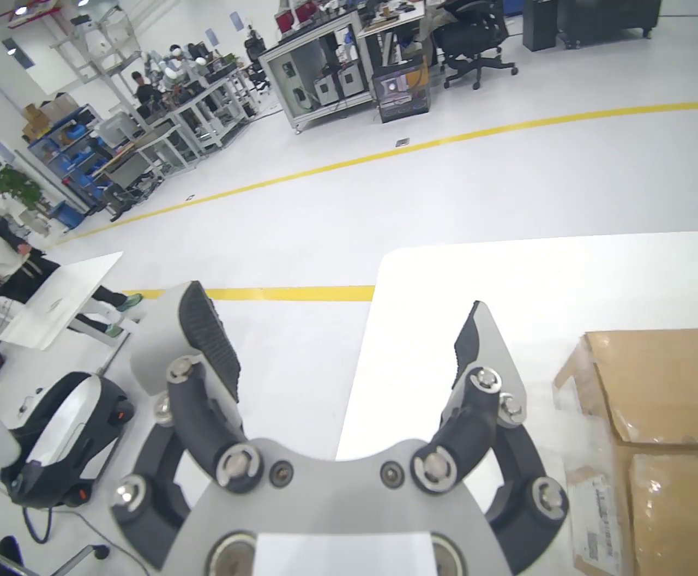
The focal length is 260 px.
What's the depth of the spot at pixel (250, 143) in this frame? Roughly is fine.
Somewhere near 3.8 m.
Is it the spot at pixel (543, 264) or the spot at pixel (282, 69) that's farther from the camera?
The spot at pixel (282, 69) is the more distant one.
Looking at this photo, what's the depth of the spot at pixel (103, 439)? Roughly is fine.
It's roughly 1.3 m from the lens.
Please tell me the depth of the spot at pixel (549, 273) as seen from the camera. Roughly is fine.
0.5 m or so.
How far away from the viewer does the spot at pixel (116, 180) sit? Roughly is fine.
Roughly 4.0 m.
